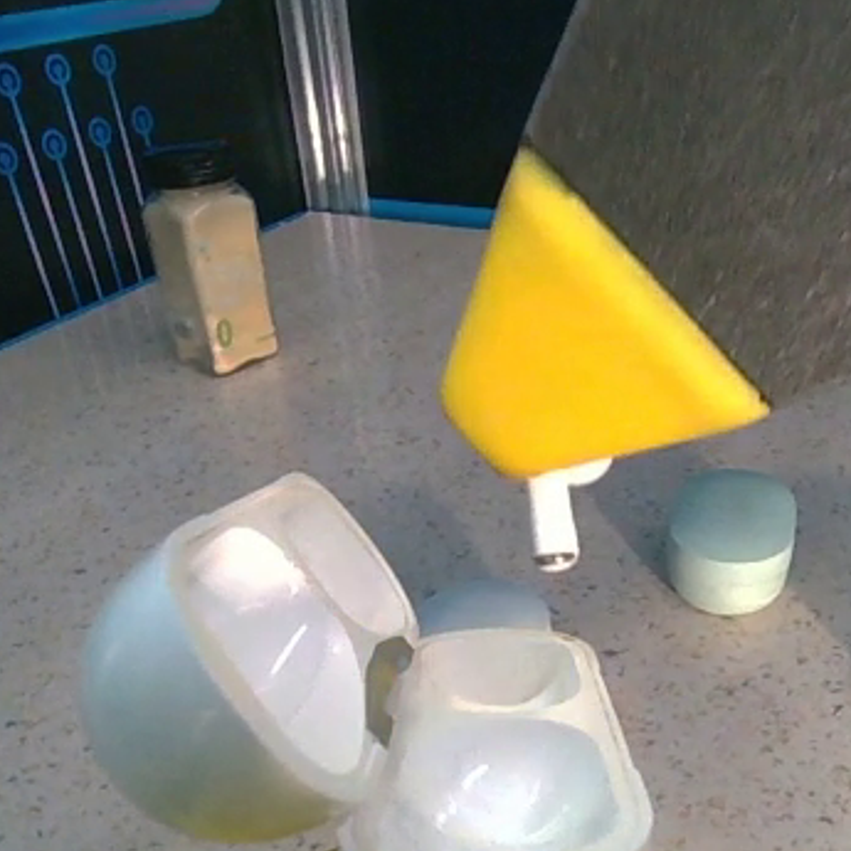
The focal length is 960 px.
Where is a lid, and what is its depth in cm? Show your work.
Location: (176, 166)
Opposite edges: (147, 171), (227, 160)
Span in the image = √((227 - 147)² + (171 - 160)²) = 81 px
True span ≈ 3.7 cm
Distance = focal length · true span / span in the image = 960 · 3.7 / 81 = 43.9 cm
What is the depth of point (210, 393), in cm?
47.7
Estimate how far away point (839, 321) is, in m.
0.091
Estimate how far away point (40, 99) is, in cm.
57.0
